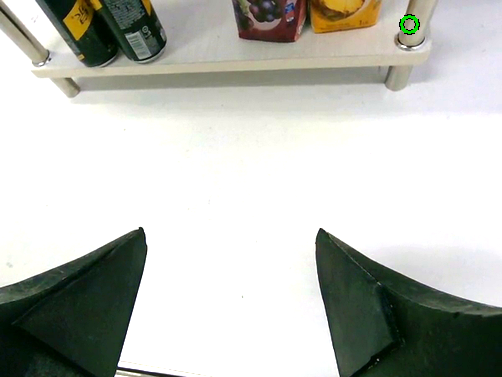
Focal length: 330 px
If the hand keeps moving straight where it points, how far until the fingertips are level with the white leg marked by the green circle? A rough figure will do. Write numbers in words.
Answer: twenty-five centimetres
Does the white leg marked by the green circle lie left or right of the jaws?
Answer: right
